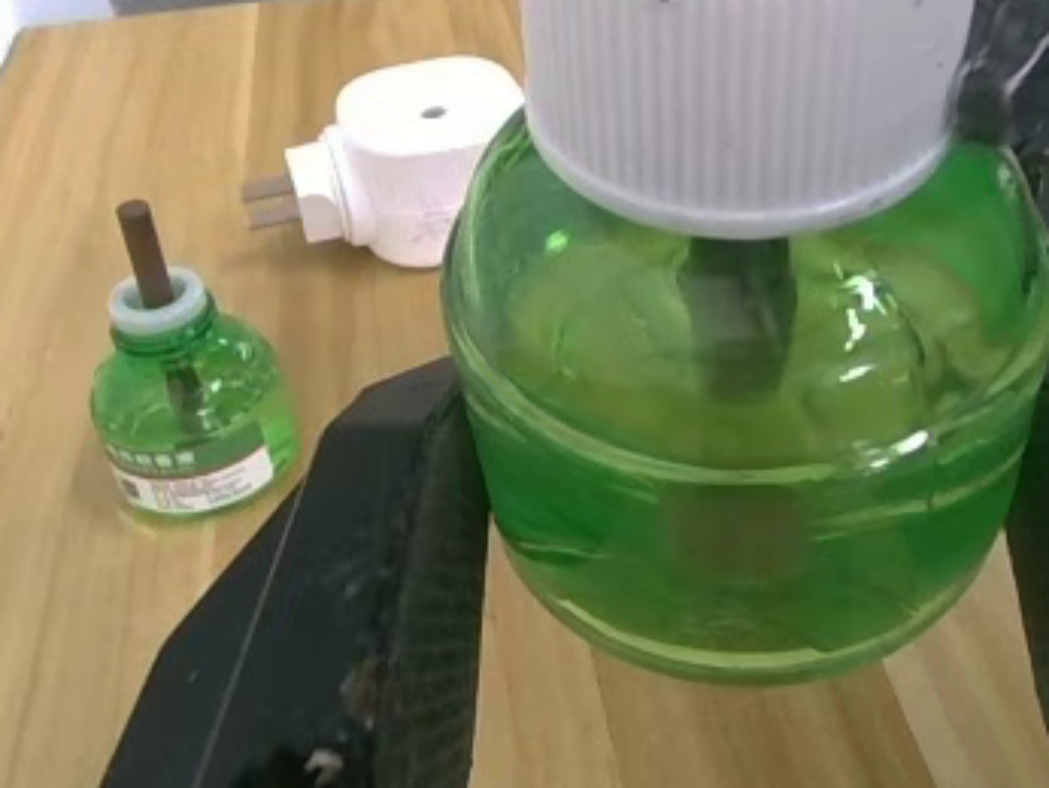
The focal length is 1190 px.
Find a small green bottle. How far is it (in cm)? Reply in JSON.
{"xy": [195, 416], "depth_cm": 26.5}
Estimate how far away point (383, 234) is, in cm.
34.5
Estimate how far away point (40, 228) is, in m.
0.38
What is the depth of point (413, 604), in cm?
6.5
